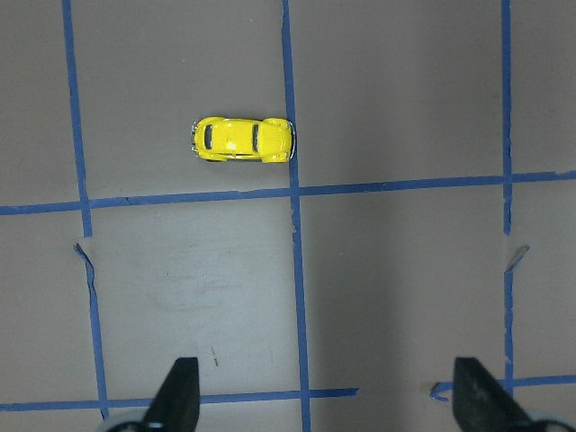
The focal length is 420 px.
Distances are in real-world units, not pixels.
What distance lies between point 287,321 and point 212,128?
0.235 m

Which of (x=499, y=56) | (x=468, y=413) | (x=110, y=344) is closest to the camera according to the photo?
(x=468, y=413)

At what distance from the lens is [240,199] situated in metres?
0.475

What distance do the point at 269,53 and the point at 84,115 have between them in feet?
0.719

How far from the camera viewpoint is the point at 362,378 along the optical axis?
1.609 ft

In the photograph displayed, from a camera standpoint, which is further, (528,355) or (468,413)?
(528,355)

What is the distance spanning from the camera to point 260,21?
18.01 inches

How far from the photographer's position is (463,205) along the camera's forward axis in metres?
0.472

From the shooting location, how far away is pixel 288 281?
1.579 feet

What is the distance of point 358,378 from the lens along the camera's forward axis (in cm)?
49.0

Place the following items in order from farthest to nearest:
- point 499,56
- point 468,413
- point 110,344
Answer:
1. point 110,344
2. point 499,56
3. point 468,413

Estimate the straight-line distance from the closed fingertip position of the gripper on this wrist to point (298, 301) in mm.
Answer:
325

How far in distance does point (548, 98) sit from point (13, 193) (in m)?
0.613

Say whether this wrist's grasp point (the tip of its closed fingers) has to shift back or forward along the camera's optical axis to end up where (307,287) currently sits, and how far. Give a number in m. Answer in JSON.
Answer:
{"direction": "forward", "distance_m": 0.321}

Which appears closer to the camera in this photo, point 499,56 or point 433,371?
point 499,56

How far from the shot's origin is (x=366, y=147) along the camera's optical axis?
0.468 meters

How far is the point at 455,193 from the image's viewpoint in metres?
0.471

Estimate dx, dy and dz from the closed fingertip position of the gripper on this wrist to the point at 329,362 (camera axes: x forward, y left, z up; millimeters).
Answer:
(328, -33, -114)

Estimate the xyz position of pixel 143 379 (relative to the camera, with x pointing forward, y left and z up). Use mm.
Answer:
(492, 176, -194)

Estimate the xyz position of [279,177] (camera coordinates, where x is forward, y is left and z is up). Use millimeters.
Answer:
(472, 14, 43)

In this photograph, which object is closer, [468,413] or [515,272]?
[468,413]

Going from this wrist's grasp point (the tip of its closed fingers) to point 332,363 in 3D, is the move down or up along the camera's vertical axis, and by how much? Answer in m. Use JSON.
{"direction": "down", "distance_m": 0.115}

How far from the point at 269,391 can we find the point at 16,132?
0.416 metres

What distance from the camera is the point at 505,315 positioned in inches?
19.02

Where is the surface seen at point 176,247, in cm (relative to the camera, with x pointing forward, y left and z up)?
(47.9, 13.2, -3.7)

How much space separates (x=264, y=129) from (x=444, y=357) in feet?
1.101

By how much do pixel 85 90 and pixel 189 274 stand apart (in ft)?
0.777
